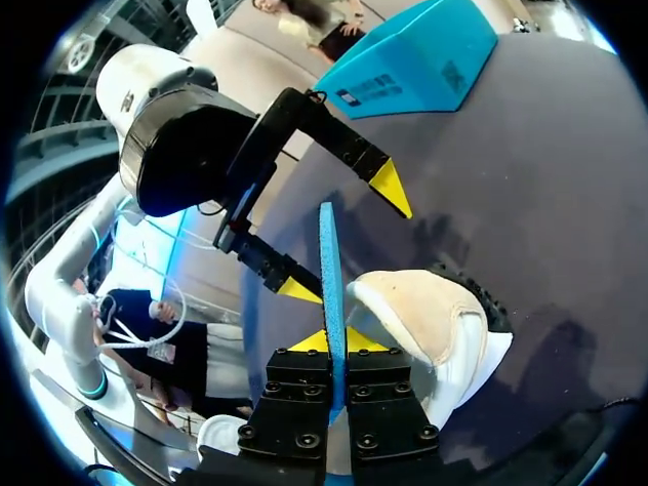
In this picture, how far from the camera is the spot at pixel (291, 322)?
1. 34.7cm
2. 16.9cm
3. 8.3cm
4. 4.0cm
1
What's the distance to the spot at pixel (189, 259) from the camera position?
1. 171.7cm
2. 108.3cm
1
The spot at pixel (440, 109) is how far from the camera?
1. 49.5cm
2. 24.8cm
2
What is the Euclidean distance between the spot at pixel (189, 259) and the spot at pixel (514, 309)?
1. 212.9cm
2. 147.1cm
1
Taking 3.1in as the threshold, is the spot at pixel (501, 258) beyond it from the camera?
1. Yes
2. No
1
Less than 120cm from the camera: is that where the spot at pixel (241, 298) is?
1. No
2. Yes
2
